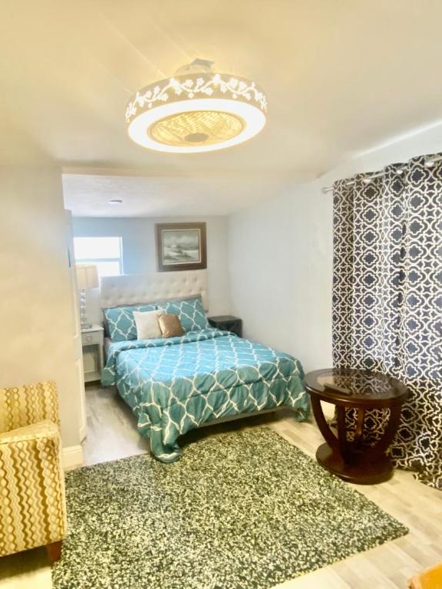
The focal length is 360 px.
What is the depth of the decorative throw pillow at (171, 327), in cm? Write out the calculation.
Endpoints: (158, 325), (181, 325)
Real span ≈ 26.3 cm
Apparent span = 181 − 158 = 23 px
Depth = focal length × real span ÷ apparent span = 360 × 26.3 ÷ 23 = 411.7 cm
